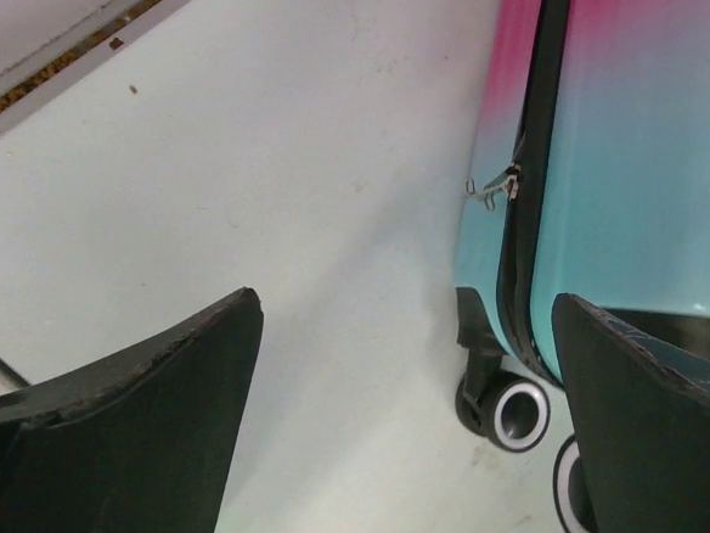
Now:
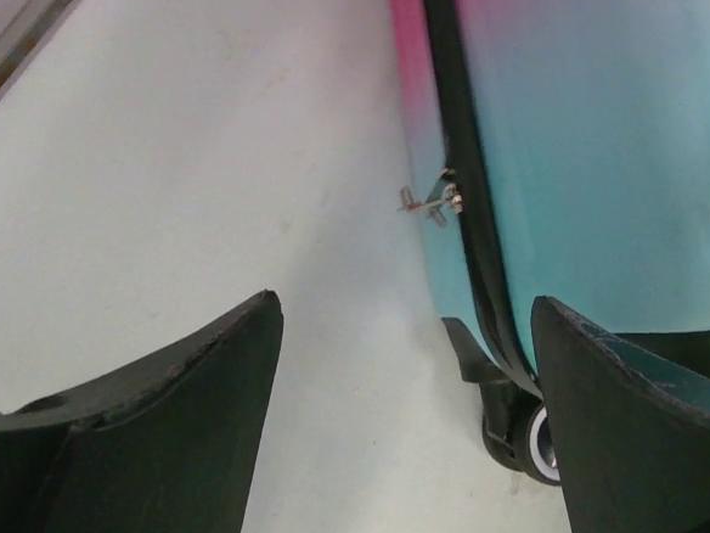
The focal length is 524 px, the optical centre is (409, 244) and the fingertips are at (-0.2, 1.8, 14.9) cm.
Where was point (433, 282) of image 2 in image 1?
[458, 255]
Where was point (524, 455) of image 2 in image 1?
[489, 421]
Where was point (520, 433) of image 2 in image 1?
[490, 401]
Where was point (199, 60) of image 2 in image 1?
[328, 32]
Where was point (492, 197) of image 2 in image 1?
[545, 191]
